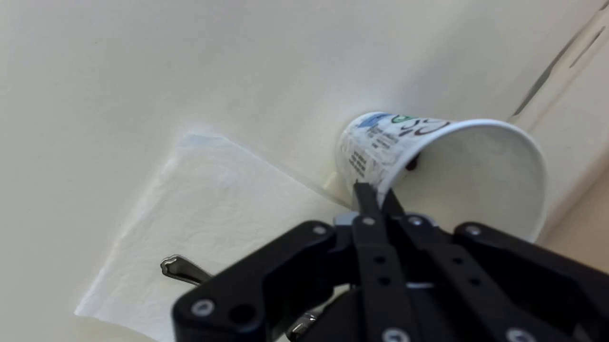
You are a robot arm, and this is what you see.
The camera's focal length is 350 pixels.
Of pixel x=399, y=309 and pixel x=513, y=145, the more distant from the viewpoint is pixel x=513, y=145.
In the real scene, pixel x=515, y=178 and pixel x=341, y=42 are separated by 13.8 centimetres, point to point.
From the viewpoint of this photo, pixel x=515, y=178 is 18.1 centimetres away.
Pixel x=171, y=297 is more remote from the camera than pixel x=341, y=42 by 4.4 centimetres.
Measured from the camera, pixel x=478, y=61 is 26.1 centimetres away.
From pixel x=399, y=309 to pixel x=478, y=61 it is 24.2 centimetres.
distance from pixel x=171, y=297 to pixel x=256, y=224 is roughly 9.3 centimetres
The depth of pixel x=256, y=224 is 27.3 centimetres.
